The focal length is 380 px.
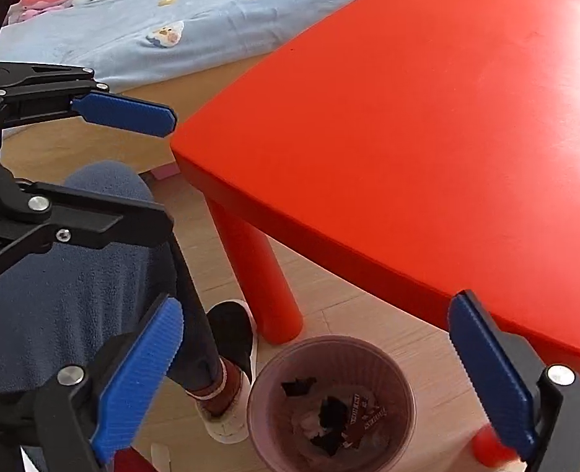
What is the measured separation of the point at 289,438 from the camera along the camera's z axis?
1.813 feet

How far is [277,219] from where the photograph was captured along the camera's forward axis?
29.1 centimetres

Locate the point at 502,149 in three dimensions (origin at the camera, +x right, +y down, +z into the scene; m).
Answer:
(0.179, -0.071, 0.281)

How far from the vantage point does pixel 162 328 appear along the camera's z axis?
10.2 centimetres

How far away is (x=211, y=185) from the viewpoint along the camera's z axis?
0.337 metres

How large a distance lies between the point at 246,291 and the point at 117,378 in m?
0.518

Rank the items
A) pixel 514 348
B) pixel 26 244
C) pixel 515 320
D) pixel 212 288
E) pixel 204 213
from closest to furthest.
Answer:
1. pixel 514 348
2. pixel 26 244
3. pixel 515 320
4. pixel 212 288
5. pixel 204 213

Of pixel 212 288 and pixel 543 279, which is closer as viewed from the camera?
pixel 543 279

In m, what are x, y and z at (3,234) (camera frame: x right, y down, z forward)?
(-0.093, 0.002, 0.098)

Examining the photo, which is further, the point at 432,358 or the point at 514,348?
the point at 432,358

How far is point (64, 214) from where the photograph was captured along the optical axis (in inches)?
4.60

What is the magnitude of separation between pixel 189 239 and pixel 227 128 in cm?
60.5

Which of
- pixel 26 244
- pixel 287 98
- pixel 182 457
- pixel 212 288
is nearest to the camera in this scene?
pixel 26 244

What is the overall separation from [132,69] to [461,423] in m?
0.914

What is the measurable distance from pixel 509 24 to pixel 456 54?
0.148 meters

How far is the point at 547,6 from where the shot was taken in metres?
0.446

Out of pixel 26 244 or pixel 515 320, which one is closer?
pixel 26 244

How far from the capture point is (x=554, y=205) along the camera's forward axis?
237 millimetres

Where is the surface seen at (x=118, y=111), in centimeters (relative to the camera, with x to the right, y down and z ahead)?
(-9.5, -6.5, 18.6)

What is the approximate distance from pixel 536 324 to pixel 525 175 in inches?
5.06

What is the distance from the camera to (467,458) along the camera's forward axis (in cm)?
51.5

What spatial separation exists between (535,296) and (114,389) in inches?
9.08

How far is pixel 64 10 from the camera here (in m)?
1.150
